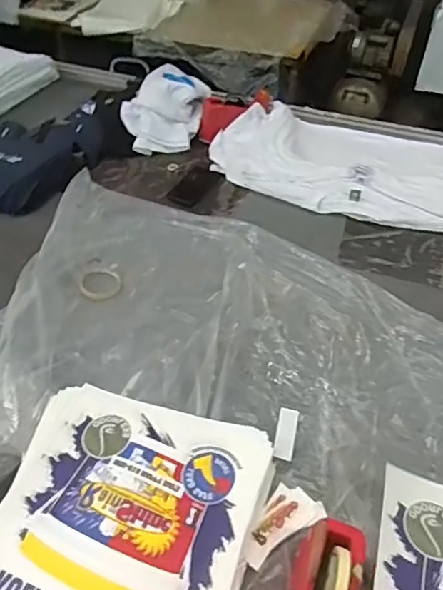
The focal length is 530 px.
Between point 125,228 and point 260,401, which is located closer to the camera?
point 260,401

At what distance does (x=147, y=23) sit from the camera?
7.774 ft

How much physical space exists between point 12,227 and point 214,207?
1.581 ft

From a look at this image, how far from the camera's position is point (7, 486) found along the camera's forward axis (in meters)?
0.769

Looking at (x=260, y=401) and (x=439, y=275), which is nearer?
(x=260, y=401)

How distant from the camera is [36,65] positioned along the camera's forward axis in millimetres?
1636

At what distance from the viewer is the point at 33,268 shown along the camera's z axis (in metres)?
1.078

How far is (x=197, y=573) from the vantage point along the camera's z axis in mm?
682

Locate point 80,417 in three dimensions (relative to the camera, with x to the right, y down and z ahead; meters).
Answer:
(-0.223, 0.194, 0.841)

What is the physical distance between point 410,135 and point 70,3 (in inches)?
70.80

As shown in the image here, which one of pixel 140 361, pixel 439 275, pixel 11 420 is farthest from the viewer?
pixel 439 275

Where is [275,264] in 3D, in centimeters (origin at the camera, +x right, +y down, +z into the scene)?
(11.4, -6.4, 111.5)

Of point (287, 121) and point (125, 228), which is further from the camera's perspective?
point (287, 121)

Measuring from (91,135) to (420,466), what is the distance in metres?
1.150

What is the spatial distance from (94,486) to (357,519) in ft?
1.220

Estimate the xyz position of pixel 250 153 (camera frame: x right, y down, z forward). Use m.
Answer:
(0.078, -0.375, 1.409)

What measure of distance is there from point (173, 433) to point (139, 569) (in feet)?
0.645

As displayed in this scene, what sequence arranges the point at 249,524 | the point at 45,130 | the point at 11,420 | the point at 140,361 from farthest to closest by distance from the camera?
the point at 45,130 > the point at 140,361 > the point at 11,420 > the point at 249,524

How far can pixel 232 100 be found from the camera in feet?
4.889

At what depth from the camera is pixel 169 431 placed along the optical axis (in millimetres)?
822

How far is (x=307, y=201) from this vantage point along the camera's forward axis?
4.307 ft

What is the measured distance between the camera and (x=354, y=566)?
61.7cm

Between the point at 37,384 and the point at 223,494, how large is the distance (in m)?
0.355
